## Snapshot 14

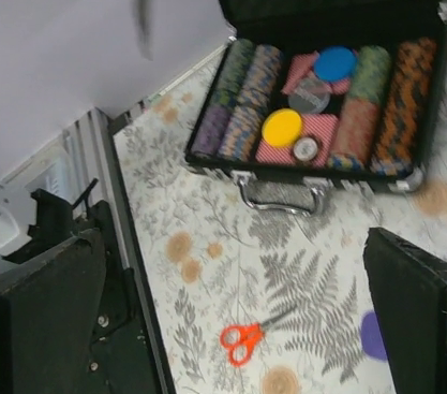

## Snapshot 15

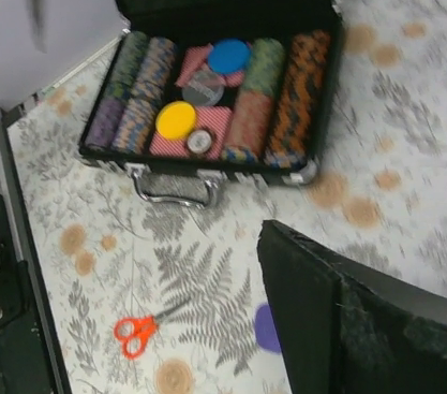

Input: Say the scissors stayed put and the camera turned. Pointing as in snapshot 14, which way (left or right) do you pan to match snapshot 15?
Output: right
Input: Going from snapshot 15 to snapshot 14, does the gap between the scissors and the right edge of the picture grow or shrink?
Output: shrink
